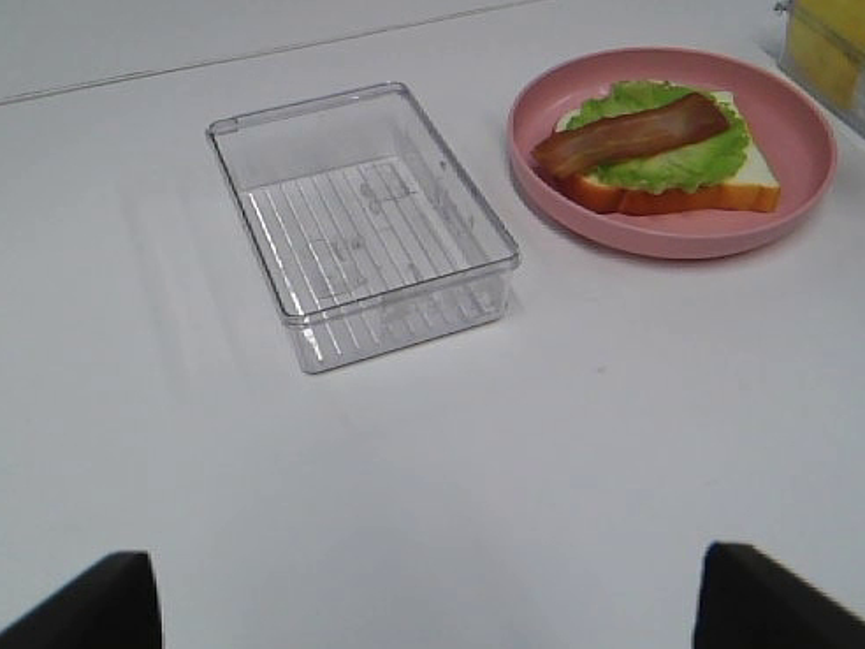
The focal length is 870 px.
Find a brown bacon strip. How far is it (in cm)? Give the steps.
Location: (693, 118)
Opposite edges: (538, 161), (720, 110)
Apparent span = √((720 - 538)² + (161 - 110)²) = 189 px
Physical span ≈ 12.5 cm
Distance = focal length × physical span / apparent span = 870 × 12.5 / 189 = 57.5 cm
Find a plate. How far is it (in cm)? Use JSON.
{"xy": [790, 129], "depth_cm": 58.5}
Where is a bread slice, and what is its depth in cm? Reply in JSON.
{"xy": [751, 189], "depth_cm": 54.1}
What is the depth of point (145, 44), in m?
0.704
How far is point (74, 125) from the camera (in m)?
0.630
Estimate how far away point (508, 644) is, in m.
0.372
